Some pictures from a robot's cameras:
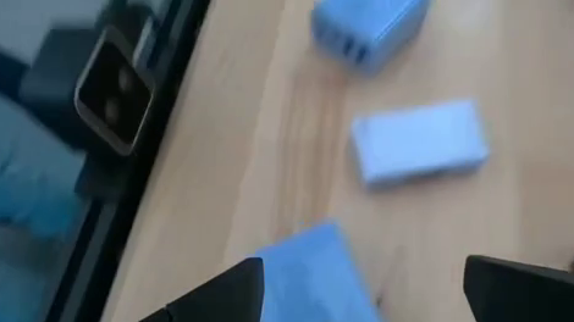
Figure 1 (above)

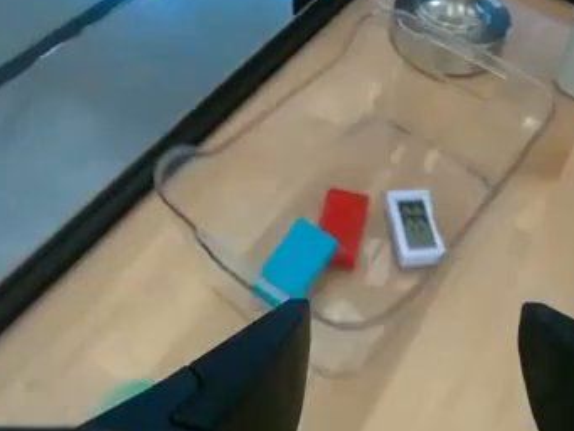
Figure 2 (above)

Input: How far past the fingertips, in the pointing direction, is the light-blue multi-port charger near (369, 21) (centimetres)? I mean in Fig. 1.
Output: roughly 13.6 cm
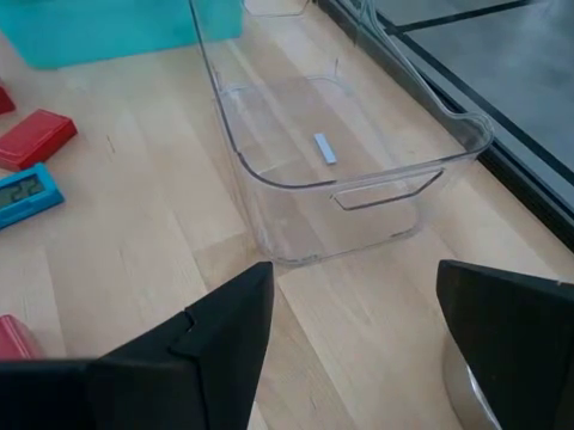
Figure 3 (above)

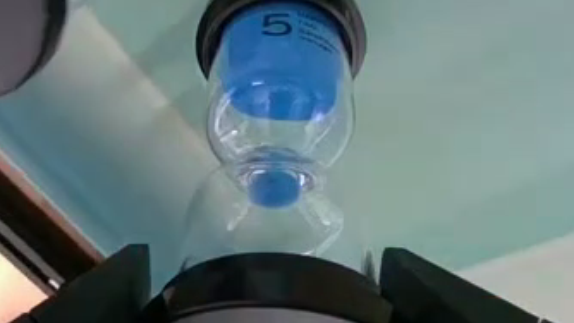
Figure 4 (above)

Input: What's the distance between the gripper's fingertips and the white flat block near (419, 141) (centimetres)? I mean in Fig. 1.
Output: roughly 10.5 cm
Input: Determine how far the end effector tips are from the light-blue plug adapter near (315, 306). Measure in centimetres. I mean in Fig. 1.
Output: roughly 5.4 cm
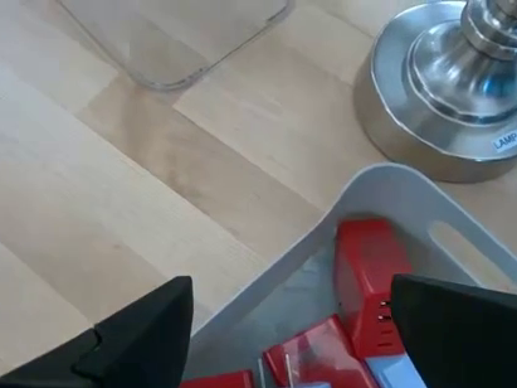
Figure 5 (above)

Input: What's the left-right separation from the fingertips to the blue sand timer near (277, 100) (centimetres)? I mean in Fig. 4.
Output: right 0.4 cm
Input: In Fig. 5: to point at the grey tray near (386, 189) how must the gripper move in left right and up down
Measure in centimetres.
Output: right 5.1 cm; up 0.2 cm
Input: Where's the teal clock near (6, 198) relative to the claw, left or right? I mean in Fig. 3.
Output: left
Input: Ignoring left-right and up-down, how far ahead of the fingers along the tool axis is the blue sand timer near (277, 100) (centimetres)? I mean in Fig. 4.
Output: roughly 2.5 cm
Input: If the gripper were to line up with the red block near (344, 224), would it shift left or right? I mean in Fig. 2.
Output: left
